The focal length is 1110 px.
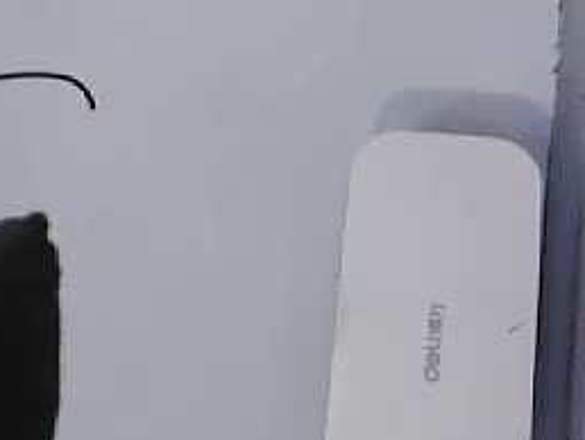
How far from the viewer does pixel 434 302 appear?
1.242ft

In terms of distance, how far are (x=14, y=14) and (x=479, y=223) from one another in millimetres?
188

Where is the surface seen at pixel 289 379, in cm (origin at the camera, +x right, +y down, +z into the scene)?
(-0.1, 5.2, 38.3)

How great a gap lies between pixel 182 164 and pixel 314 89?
0.176 feet

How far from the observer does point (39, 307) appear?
0.12m

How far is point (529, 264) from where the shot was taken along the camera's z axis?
1.232ft

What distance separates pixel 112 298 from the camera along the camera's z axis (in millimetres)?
396

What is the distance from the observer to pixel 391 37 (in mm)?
394

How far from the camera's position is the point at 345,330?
15.02 inches

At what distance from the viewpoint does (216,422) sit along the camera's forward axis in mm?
385

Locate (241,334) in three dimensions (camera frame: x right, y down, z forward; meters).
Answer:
(-0.017, 0.038, 0.388)

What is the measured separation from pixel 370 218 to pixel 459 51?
68 mm

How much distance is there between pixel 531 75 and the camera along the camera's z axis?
385mm

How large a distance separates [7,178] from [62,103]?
0.107ft

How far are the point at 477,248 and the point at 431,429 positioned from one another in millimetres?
60

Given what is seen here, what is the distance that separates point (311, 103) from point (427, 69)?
0.04 meters

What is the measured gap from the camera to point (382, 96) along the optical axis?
0.39m

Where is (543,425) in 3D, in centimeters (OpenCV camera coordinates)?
(8.1, 6.5, 37.2)
